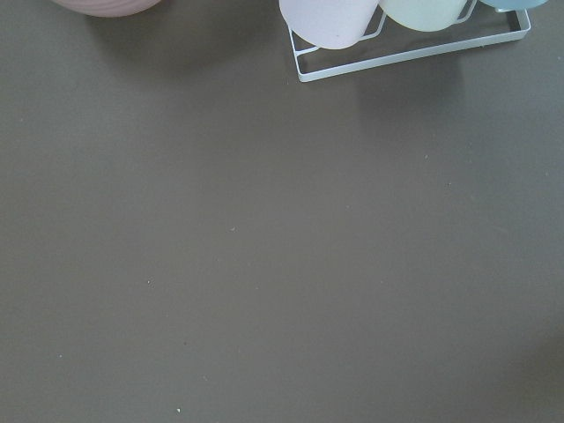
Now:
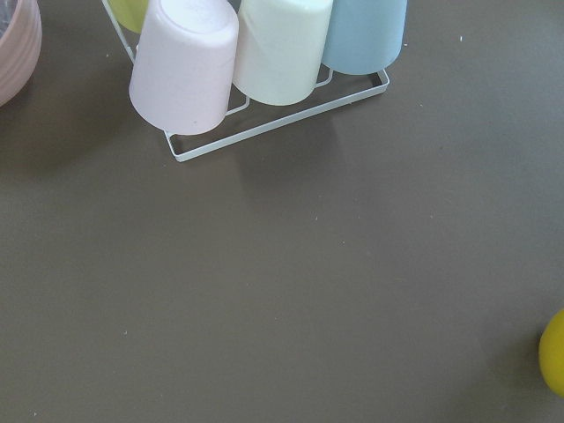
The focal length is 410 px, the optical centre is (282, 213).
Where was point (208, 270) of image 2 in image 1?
[314, 187]
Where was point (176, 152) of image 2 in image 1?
[301, 71]
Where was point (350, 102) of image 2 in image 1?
[482, 45]
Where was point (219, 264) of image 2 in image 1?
[325, 183]
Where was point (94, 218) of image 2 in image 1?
[218, 122]
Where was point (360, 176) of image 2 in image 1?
[479, 121]
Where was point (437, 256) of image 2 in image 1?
[544, 214]
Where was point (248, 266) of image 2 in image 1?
[351, 190]
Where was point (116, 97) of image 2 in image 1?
[251, 12]
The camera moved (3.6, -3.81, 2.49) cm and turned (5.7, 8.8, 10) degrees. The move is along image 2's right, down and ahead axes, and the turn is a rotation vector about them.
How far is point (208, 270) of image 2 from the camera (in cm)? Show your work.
Same point in image 1: (314, 187)
Lens distortion: small
Without the rotation = (314, 187) rotated by (-5.7, -8.8, -10) degrees = (250, 228)
Shift in x = 250 − 208 = 42 px
Pixels from centre = 250 − 282 = -32 px
Depth = (focal length × move right − pixels from centre × move ahead) ÷ shift = (410 × 3.6 − (-32) × 2.49) ÷ 42 = (1476 − (-79.68)) ÷ 42 = 1555.68 ÷ 42 = 37.0 cm
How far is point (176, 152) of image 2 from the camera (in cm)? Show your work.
Same point in image 1: (301, 71)
Lens distortion: small
Without the rotation = (301, 71) rotated by (-5.7, -8.8, -10) degrees = (217, 118)
Shift in x = 217 − 176 = 41 px
Pixels from centre = 217 − 282 = -65 px
Depth = (focal length × move right − pixels from centre × move ahead) ÷ shift = (410 × 3.6 − (-65) × 2.49) ÷ 41 = (1476 − (-161.85)) ÷ 41 = 1637.85 ÷ 41 = 39.9 cm
